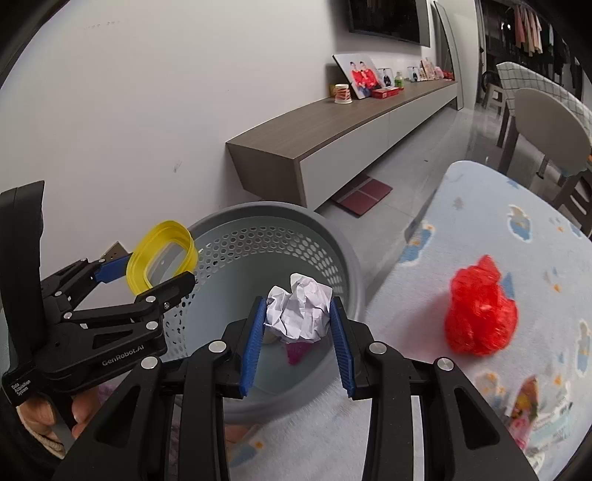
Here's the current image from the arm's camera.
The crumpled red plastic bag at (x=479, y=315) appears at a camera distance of 12.5 centimeters.
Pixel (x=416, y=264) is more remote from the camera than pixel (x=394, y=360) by 15.9 centimeters.
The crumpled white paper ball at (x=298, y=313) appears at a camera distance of 11.5 centimeters.
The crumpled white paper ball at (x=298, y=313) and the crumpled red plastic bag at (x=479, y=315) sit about 13.7 centimeters from each other.
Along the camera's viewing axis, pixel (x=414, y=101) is 85.9 centimeters out.
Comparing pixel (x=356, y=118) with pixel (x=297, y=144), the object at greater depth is pixel (x=356, y=118).
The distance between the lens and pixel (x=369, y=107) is 72.5 centimeters.
